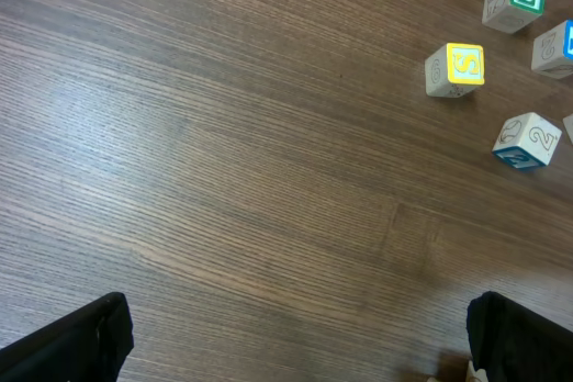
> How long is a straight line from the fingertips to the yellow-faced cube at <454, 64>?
About 8.8 in
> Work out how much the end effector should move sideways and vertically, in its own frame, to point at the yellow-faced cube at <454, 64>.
4.1 in right, 1.5 in up
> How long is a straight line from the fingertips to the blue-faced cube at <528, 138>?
About 9.5 in
